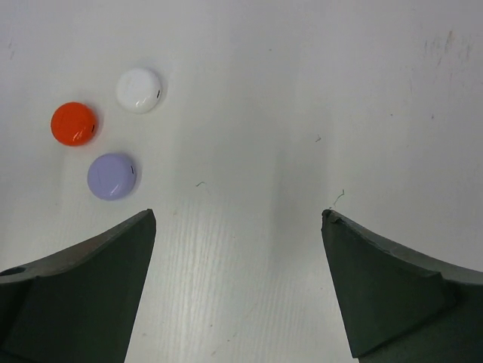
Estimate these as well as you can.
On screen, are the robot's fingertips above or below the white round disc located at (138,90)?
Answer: Below
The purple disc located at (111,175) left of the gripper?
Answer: Yes
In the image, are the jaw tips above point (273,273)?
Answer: Yes
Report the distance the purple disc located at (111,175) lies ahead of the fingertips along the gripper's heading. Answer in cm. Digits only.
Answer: 11.8
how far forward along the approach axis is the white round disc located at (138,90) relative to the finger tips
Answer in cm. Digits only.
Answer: 18.4
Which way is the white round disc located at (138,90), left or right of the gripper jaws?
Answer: left
